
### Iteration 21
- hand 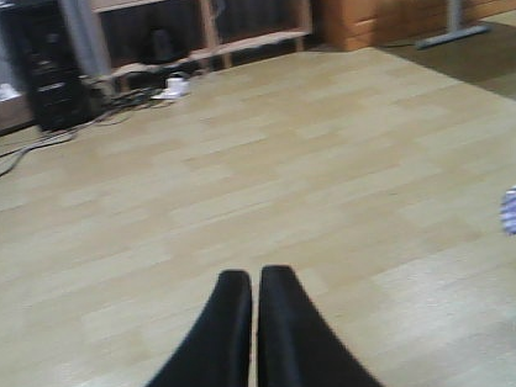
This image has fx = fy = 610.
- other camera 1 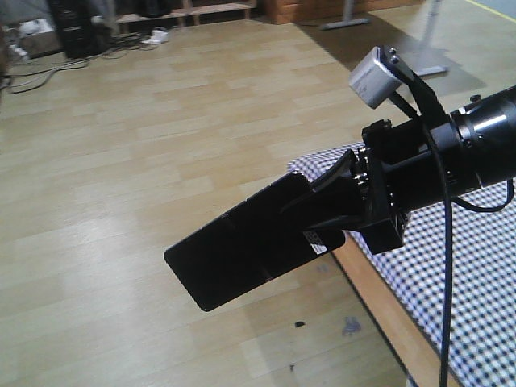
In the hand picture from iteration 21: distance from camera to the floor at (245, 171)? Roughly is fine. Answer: roughly 2.3 m
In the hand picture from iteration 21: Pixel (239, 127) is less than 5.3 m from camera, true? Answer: yes

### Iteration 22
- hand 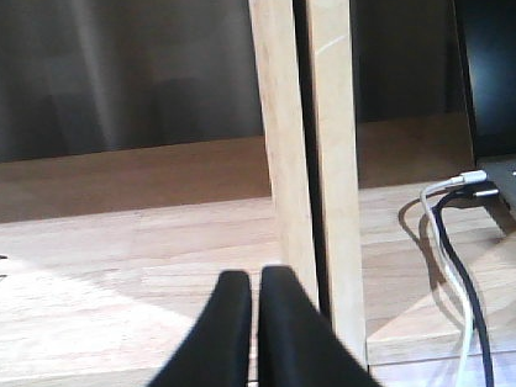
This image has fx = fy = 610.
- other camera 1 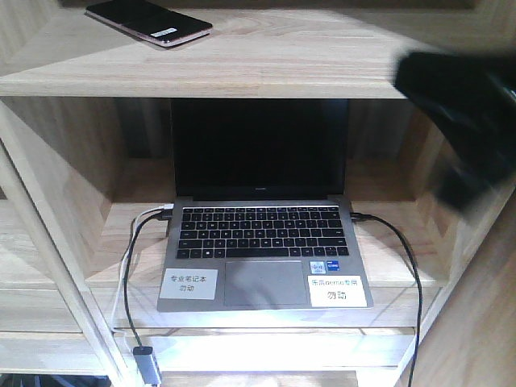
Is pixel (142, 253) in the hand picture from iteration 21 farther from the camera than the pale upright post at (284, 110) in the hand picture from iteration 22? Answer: yes
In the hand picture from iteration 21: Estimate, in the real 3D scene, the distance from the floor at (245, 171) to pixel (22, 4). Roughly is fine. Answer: roughly 1.3 m
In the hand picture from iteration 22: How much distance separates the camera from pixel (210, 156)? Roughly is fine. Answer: roughly 0.6 m
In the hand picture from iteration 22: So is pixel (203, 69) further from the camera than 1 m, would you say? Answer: no
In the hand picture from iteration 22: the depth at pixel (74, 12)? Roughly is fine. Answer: roughly 0.6 m
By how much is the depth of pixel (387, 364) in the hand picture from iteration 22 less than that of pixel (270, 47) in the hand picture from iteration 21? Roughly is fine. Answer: 3.3 m
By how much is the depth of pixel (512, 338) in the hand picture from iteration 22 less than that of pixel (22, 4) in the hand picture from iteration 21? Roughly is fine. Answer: 2.3 m
